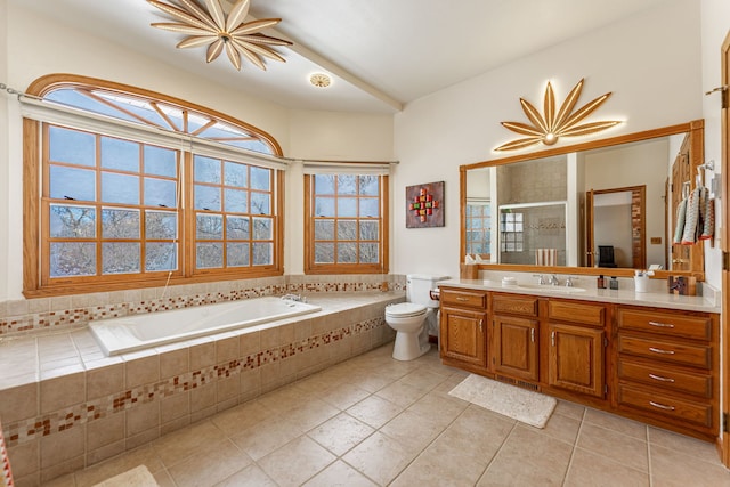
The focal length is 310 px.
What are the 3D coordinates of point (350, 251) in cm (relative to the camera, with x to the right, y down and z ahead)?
(-18, 10, 393)

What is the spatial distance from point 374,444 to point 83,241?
265 cm

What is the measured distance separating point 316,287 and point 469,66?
288 centimetres

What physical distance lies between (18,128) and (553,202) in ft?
13.6

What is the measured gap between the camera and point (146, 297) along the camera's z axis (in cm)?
271

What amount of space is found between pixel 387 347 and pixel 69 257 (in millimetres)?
2894

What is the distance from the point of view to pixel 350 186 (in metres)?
3.93

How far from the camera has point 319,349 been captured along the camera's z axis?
279cm

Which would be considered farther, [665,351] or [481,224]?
[481,224]

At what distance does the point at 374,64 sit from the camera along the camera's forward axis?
2.99m

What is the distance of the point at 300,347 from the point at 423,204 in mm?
2070

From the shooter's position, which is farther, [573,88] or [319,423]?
[573,88]

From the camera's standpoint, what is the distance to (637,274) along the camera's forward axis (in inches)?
88.0

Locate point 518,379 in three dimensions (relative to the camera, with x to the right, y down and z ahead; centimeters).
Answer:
(120, 106, 243)

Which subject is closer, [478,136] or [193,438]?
[193,438]

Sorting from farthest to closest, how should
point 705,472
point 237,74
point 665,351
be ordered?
point 237,74 → point 665,351 → point 705,472

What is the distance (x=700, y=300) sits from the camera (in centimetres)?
190

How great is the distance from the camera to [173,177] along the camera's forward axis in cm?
292

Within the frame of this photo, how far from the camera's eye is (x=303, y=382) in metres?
2.56

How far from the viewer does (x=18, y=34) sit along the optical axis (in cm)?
214

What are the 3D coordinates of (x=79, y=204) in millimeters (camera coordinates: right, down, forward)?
(-2230, -303, 2426)

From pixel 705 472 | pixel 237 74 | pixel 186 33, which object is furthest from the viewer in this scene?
pixel 237 74

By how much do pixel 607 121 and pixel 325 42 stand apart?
2396mm
